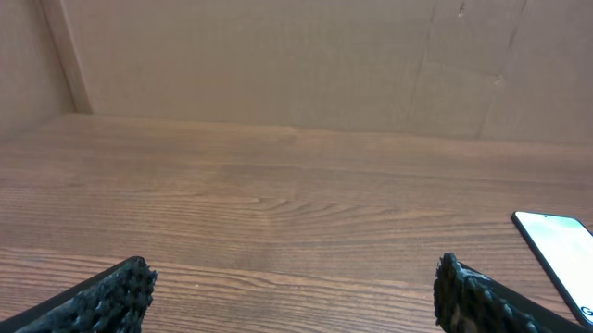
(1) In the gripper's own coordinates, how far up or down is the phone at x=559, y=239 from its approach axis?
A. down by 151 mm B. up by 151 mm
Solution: A. down by 151 mm
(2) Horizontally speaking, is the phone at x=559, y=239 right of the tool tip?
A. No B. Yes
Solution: B. Yes
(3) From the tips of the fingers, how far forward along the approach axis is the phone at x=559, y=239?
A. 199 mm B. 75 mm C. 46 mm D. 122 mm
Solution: A. 199 mm
